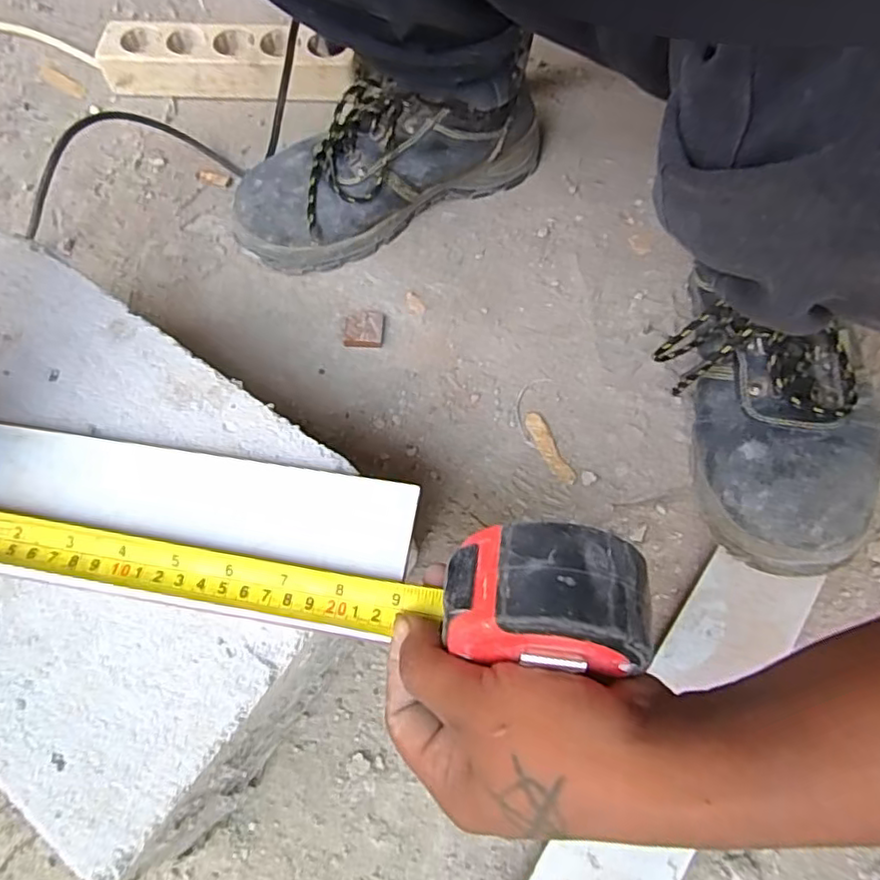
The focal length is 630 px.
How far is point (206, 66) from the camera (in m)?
0.58
